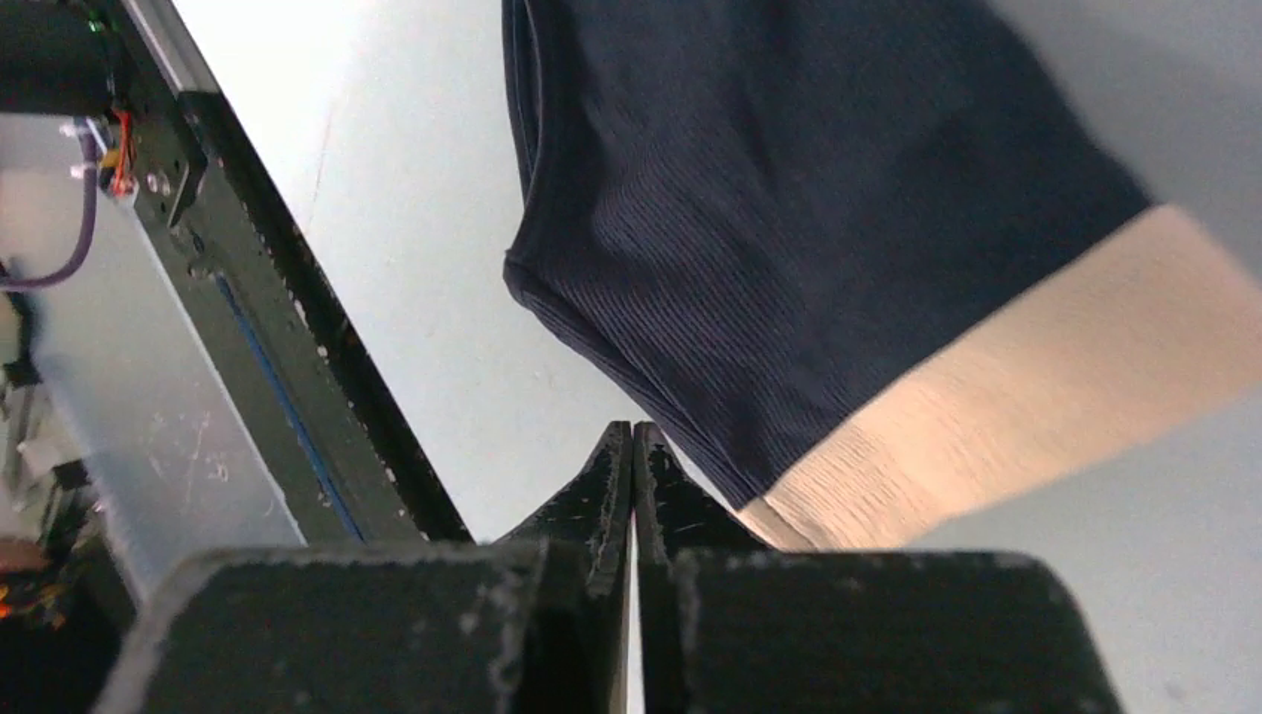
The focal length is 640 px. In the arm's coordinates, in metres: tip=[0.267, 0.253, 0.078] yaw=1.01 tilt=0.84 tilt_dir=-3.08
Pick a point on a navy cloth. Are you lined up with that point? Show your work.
Navy cloth: pixel (817, 171)
Going straight down, the gripper lands at: (729, 382)
Offset right in the image ≈ 0.022 m
Offset up in the image ≈ 0.060 m
Image right, in the arm's axes = (cos(yaw), sin(yaw)) = (cos(1.01), sin(1.01)) = (0.532, 0.847)
Image up, in the arm's axes = (-sin(yaw), cos(yaw)) = (-0.847, 0.532)
Move = offset right * image right + offset up * image up = 0.022 * (0.532, 0.847) + 0.060 * (-0.847, 0.532) = (-0.039, 0.051) m
Goal = tip + move = (0.267, 0.253) + (-0.039, 0.051) = (0.228, 0.304) m
Distance to move = sqrt((-0.039)^2 + 0.051^2) = 0.064 m
Lined up (within 0.02 m)? 0.064 >= 0.02, so no
